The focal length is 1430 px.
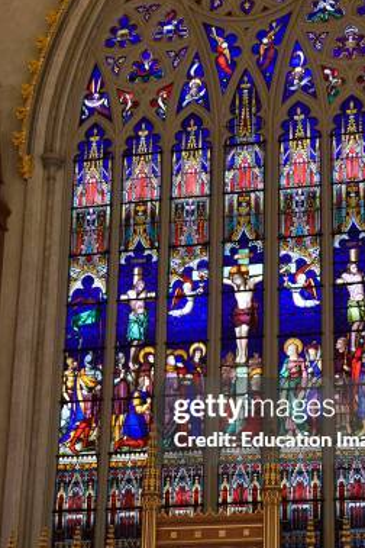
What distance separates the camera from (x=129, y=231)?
16.2 metres

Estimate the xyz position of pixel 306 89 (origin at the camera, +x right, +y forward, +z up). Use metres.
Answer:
(1.43, 16.49, 2.13)

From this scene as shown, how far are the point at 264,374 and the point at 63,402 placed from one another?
2.24 meters

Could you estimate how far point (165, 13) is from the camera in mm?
17401

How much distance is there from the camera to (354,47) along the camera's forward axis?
652 inches

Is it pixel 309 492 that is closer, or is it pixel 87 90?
pixel 309 492

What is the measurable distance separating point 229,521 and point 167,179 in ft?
16.1

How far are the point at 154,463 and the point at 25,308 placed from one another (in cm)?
317

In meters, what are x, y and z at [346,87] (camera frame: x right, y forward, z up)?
(1.88, 16.32, 2.13)

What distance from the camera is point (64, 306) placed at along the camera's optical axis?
16022 mm

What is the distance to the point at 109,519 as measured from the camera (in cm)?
1481

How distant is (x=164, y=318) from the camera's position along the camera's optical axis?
1560 centimetres

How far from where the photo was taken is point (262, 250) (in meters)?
15.7

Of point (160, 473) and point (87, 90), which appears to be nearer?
point (160, 473)

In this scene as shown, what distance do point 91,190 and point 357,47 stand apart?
349cm

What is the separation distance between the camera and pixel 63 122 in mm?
16828

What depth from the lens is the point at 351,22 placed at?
16681 millimetres

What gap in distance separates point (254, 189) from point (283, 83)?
1.41m

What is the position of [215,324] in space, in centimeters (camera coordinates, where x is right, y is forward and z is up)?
(35, 1540, -54)

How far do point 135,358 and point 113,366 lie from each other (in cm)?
25
